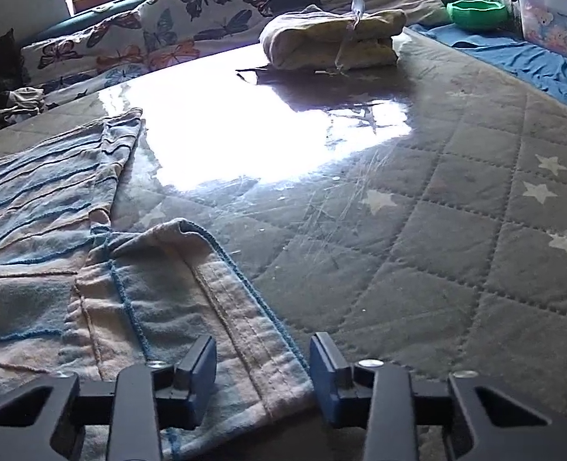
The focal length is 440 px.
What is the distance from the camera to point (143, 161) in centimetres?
34.6

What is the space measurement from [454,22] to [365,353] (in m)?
1.838

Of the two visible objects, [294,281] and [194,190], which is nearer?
[294,281]

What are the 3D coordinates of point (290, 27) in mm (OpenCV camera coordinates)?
(9, -216, 429)

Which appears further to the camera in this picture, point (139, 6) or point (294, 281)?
point (139, 6)

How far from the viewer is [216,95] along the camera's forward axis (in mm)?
441

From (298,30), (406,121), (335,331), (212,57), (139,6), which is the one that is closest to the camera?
(335,331)

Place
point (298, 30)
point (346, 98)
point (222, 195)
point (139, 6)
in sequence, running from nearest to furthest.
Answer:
point (222, 195)
point (346, 98)
point (298, 30)
point (139, 6)

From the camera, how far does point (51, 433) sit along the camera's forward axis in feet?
0.197

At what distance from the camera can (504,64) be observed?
1228 millimetres

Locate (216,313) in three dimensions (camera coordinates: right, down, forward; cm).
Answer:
(-3.0, 3.7, 19.3)

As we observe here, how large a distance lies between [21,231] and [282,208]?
199 millimetres

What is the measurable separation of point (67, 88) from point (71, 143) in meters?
1.463

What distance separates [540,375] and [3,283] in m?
0.274

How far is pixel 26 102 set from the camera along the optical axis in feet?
4.697

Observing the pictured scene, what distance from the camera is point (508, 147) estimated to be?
273mm

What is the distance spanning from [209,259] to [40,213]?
0.174m

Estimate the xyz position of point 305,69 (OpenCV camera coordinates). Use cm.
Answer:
(2.5, -17.2, 44.5)

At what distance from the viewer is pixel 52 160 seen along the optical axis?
0.382 meters

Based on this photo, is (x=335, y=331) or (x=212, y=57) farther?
(x=212, y=57)

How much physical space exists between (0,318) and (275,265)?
157mm

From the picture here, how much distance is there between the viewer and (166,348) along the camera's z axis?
0.586 ft

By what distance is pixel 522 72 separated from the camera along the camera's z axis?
1.160 m
